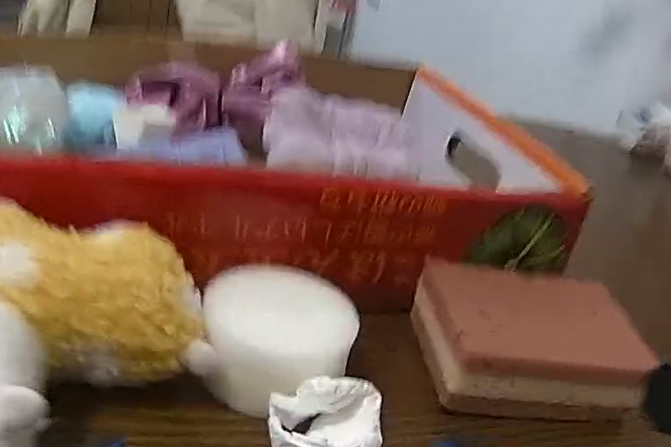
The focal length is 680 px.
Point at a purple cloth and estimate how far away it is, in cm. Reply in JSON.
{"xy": [183, 86], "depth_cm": 42.2}
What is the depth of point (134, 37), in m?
0.431
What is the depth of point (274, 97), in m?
0.390
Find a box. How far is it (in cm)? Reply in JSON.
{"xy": [363, 232], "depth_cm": 28.4}
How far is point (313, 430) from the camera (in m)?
0.219
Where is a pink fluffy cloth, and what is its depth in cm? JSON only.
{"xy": [312, 131], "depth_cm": 38.2}
